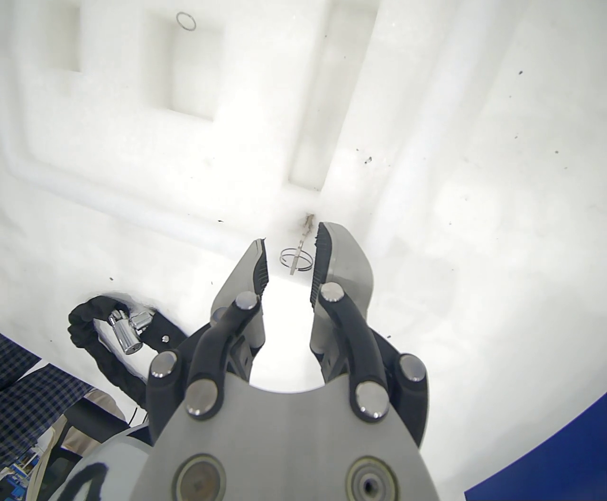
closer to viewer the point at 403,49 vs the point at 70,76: The point at 403,49.
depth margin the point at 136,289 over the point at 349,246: 14.6 centimetres.
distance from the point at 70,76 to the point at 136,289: 20.3 centimetres.
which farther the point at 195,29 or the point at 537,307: The point at 537,307.
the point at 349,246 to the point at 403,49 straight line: 9.2 centimetres.
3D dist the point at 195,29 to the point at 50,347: 54.6 centimetres.
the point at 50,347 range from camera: 37.2 centimetres.
